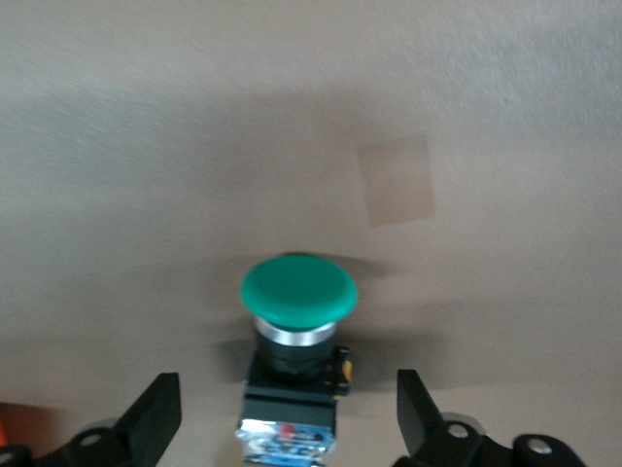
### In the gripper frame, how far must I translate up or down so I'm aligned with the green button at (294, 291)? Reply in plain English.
That's 0.048 m up, gripper frame.

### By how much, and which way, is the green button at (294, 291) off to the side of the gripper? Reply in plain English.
Close to 0.004 m to the right.

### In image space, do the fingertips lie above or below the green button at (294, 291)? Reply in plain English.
The fingertips appear below the green button at (294, 291) in the picture.

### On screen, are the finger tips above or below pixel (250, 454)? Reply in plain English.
In the camera image, the finger tips are above pixel (250, 454).

